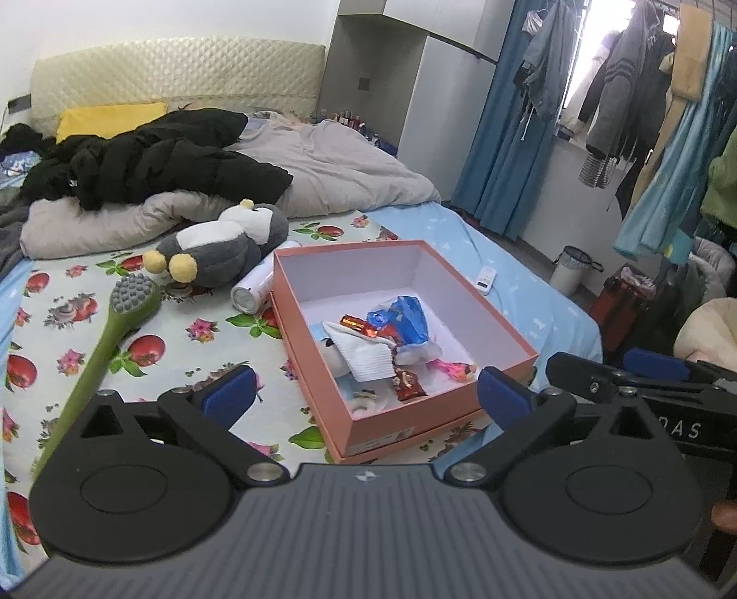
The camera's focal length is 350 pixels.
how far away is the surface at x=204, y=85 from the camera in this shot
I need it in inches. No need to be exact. approximately 61 in
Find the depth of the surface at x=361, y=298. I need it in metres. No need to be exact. approximately 0.69 m
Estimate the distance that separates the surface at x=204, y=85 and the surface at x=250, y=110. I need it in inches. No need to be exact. approximately 13 in
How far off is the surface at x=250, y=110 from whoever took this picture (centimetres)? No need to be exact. approximately 179 cm
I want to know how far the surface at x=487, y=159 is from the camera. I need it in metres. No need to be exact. approximately 2.44 m
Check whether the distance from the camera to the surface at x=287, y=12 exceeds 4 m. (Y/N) N
